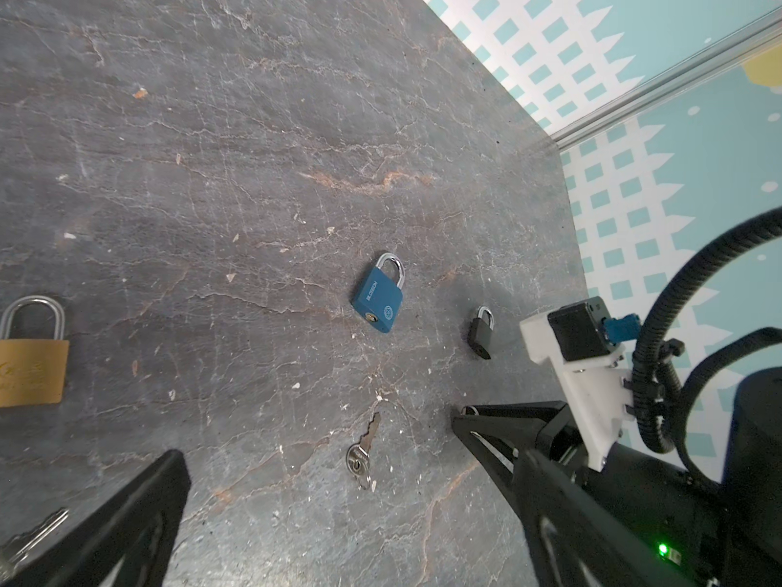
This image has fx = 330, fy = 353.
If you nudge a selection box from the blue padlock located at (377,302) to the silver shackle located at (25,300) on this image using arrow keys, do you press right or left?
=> left
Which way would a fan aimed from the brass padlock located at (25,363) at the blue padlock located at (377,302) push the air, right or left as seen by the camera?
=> right
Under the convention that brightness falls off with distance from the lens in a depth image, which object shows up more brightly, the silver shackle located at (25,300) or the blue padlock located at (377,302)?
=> the silver shackle
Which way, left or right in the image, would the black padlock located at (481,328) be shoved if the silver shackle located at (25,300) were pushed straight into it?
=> right
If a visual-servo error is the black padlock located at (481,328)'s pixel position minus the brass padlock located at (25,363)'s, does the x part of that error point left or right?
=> right
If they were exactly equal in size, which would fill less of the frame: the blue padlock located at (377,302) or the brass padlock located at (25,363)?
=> the blue padlock
